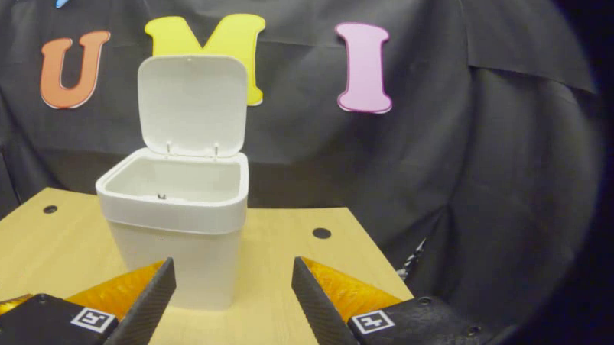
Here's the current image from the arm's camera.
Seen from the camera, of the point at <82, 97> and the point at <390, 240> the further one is the point at <390, 240>.
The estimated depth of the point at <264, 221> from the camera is 675 mm.
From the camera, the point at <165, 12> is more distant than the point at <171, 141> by 90 mm.
